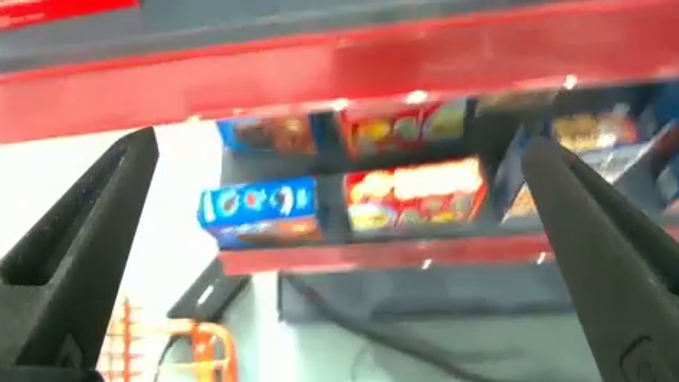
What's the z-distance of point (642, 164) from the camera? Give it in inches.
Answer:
23.5 in
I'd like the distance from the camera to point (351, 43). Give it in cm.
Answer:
22.4 cm
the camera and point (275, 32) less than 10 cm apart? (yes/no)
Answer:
No
